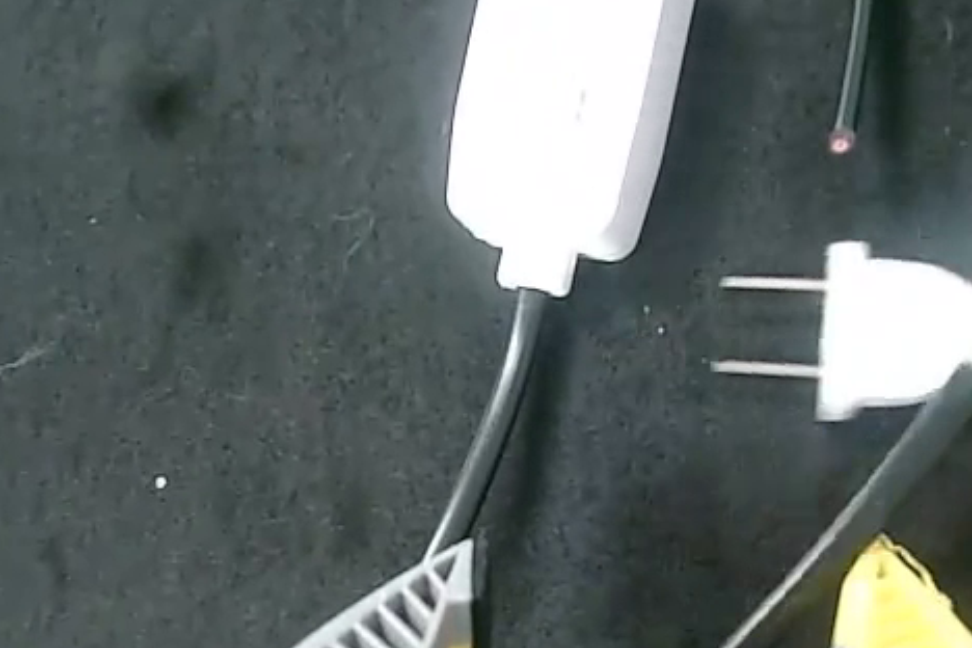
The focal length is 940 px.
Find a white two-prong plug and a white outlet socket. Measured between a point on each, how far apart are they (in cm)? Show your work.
White two-prong plug: at (908, 333), depth ≈ 12.9 cm
White outlet socket: at (572, 86), depth ≈ 14.0 cm
Offset across the image ≈ 5.9 cm
Depth offset = 14.0 - 12.9 = 1.1 cm
Total distance = sqrt(offset across the image^2 + depth offset^2) = sqrt(5.9^2 + 1.1^2) = 6.0 cm
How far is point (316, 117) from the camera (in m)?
0.177
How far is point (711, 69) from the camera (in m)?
0.153
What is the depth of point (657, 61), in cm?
14.0
